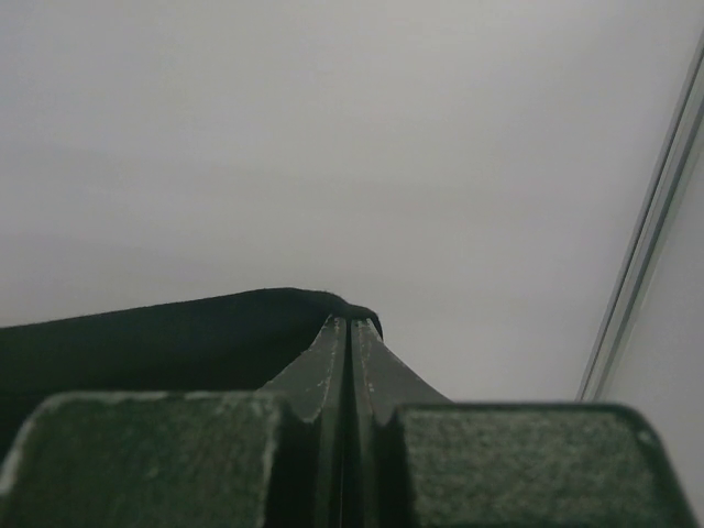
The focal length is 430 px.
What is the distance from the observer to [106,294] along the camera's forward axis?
2.435 ft

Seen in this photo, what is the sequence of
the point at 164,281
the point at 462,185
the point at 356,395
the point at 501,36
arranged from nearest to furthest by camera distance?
1. the point at 356,395
2. the point at 501,36
3. the point at 462,185
4. the point at 164,281

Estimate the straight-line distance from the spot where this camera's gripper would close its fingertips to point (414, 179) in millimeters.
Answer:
501

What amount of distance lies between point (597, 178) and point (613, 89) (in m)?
0.115

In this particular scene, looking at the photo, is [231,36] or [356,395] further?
[231,36]

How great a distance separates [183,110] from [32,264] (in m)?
0.398

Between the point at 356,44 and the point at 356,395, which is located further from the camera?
the point at 356,44

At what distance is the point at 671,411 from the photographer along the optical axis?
0.533 metres

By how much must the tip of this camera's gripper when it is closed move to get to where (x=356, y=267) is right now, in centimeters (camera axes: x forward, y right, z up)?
(52.9, 0.7, 2.1)

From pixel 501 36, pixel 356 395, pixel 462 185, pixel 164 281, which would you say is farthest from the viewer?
pixel 164 281

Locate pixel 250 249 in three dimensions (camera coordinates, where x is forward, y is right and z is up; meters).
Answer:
(0.684, -0.164, 0.033)

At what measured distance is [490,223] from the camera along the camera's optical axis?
63.2 cm

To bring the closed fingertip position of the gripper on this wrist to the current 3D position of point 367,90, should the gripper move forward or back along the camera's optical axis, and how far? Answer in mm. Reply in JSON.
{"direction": "forward", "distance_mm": 431}

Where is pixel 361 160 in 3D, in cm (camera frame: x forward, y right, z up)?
(61.6, 1.2, 15.7)

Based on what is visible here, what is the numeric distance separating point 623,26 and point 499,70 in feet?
0.490

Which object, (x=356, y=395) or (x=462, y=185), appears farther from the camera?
(x=462, y=185)

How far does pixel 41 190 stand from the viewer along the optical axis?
26.78 inches

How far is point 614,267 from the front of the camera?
0.636 m

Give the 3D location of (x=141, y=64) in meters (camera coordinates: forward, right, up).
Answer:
(0.594, -0.296, 0.287)

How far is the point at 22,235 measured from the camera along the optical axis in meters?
0.715

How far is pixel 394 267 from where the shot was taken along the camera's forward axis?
672 millimetres

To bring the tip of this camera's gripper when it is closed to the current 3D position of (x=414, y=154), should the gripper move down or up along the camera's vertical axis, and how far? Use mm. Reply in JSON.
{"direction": "up", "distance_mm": 180}

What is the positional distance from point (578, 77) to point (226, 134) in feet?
1.584

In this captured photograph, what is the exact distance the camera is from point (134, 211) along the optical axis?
26.74 inches

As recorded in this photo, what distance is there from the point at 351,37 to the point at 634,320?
0.567 metres

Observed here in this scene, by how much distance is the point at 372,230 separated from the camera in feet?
2.145

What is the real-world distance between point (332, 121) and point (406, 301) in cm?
29.8
